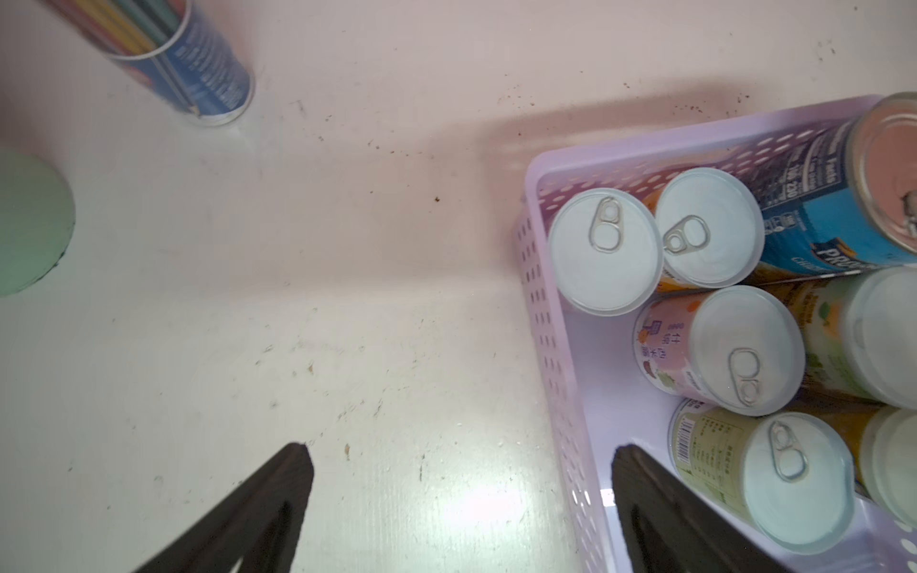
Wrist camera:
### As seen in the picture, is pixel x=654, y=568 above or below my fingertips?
In the picture, pixel x=654, y=568 is below the fingertips.

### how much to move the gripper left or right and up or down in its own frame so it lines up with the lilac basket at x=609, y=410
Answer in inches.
Aligning the claw with the lilac basket at x=609, y=410 in the end effector's frame takes 4.6 inches to the right and 4.4 inches down.

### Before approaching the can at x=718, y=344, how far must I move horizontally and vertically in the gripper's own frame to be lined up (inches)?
Aligning the claw with the can at x=718, y=344 in the gripper's own frame takes 6.4 inches to the right and 1.5 inches down.

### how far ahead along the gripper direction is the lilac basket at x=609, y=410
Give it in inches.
Close to 4.7 inches.

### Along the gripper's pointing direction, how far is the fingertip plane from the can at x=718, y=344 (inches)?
About 4.0 inches.

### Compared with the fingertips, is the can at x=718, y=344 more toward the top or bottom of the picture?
The can at x=718, y=344 is nearer the top of the picture than the fingertips.

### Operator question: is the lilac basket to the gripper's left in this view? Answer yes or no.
No.

